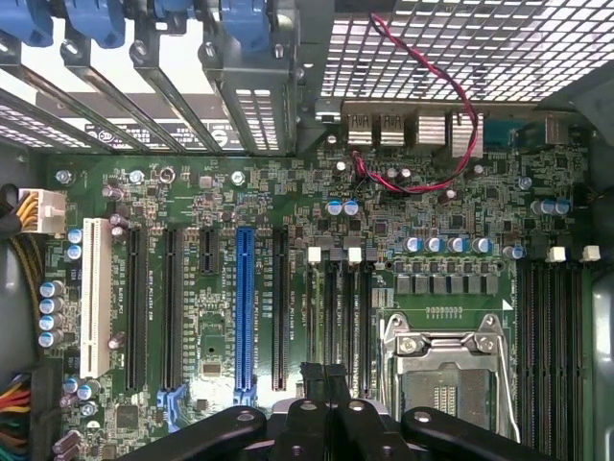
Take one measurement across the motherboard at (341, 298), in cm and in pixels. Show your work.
Physical size ≈ 30.6 cm
Edge pixels: (63, 303), (584, 294)
Apparent size = sqrt((584 - 63)^2 + (303 - 294)^2) = 521 px
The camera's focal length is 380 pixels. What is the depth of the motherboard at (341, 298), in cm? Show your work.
Depth = focal length * physical size / apparent size = 380 * 30.6 / 521 = 22.3 cm
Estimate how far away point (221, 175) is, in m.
0.221
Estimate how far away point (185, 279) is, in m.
0.219
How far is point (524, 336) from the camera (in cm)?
22.0
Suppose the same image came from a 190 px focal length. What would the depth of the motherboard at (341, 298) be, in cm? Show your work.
Depth = focal length * physical size / apparent size = 190 * 30.6 / 521 = 11.2 cm
